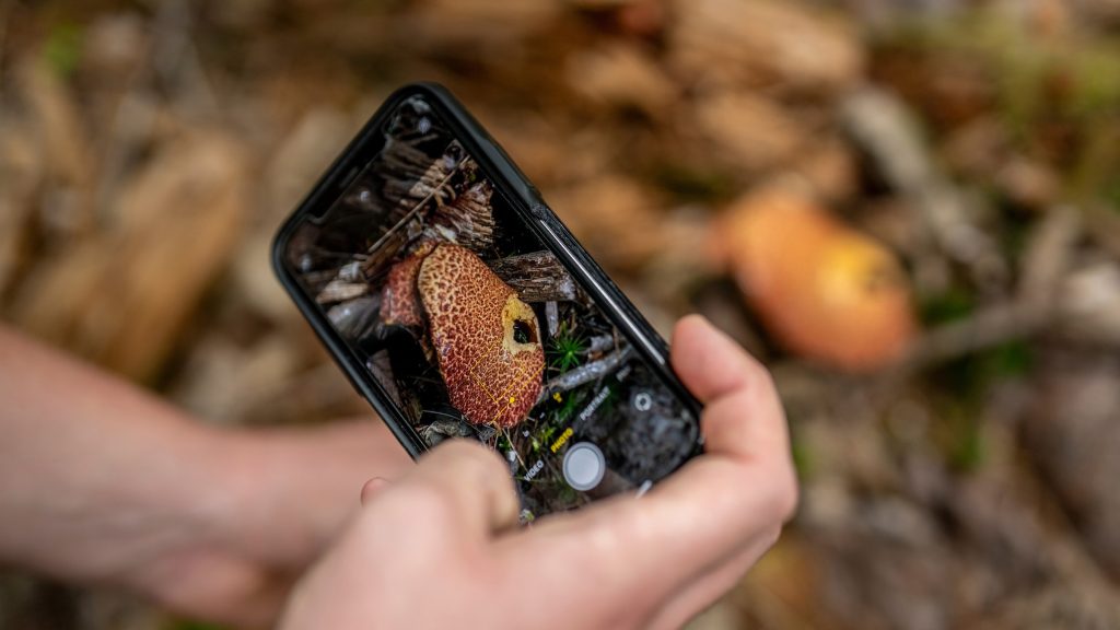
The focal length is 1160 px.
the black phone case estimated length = 5.5 inches
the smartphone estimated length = 5.7 inches
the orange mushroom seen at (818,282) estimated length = 4.4 inches
